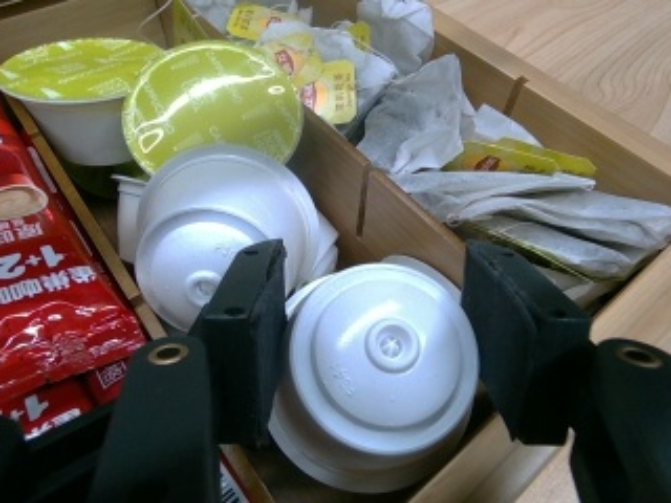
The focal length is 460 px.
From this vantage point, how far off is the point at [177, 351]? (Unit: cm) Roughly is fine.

6 centimeters

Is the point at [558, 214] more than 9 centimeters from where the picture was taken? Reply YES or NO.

YES

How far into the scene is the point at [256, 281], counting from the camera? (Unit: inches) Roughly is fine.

3 inches

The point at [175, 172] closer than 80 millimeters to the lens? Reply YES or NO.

NO

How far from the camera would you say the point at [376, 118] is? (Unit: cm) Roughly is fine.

16 centimeters

